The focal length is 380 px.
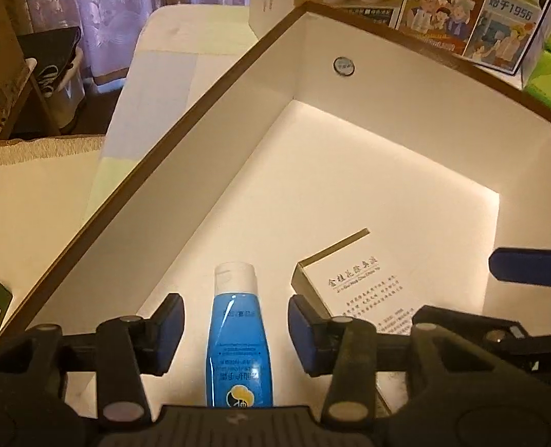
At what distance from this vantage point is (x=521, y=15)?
0.39m

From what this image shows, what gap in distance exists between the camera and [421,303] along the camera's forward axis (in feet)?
0.79

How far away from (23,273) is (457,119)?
25.13 inches

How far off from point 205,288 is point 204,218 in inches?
2.23

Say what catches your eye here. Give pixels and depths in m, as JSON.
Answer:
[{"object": "large white box", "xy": [194, 170], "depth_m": 0.234}, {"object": "blue tube", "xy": [240, 339], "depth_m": 0.232}, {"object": "small white carton", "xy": [354, 288], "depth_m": 0.242}]

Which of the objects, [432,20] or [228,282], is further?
[432,20]

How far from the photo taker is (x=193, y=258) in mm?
278

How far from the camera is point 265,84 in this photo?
0.929 ft

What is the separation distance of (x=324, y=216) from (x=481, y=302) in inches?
6.05

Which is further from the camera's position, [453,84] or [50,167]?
[50,167]

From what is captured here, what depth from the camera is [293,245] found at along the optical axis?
294 mm

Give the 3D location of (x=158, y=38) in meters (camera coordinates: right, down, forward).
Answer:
(-0.144, -0.232, 0.424)

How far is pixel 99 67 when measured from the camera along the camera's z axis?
1403mm

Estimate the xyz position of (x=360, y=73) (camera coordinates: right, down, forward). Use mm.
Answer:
(79, -134, 322)

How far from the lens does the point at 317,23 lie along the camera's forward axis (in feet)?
0.97

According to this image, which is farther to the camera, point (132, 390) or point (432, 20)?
point (432, 20)

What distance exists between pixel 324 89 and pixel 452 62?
0.422 ft

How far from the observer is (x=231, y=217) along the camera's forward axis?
0.30 metres
